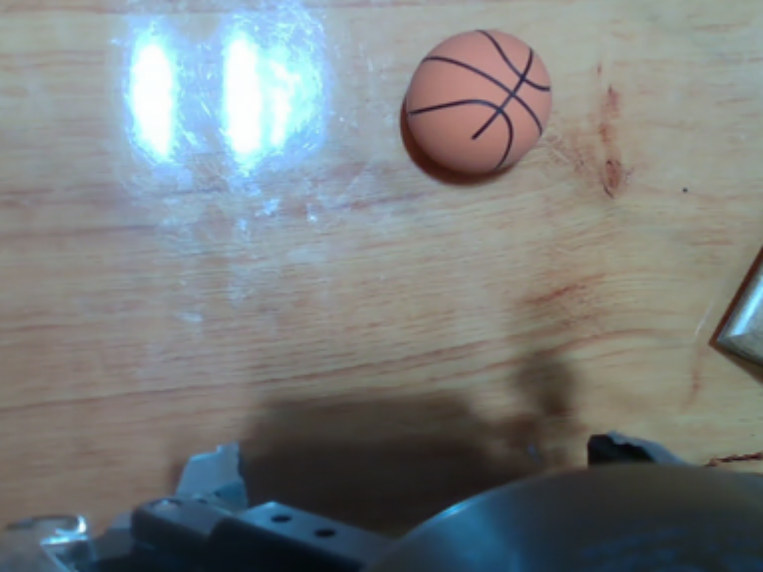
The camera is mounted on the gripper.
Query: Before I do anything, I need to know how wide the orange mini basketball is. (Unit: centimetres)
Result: 5.8
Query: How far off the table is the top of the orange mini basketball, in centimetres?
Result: 5.9
